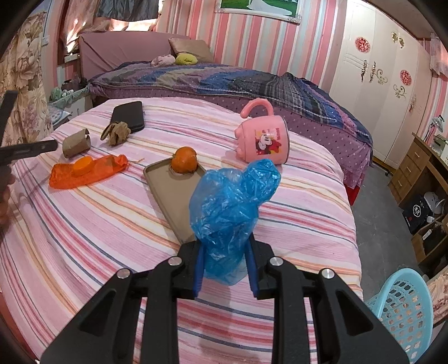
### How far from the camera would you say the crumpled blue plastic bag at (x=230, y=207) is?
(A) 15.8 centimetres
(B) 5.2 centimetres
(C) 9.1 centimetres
(C) 9.1 centimetres

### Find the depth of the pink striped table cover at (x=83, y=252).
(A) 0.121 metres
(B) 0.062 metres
(A) 0.121 metres

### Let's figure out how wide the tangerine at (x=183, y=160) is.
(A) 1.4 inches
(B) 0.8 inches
(A) 1.4 inches

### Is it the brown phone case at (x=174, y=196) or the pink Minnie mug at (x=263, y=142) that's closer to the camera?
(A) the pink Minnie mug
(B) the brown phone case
(B) the brown phone case

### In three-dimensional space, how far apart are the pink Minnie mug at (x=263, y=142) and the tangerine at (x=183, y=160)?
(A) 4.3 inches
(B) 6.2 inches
(A) 4.3 inches

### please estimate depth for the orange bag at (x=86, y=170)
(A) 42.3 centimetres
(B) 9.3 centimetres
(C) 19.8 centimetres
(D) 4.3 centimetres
(C) 19.8 centimetres

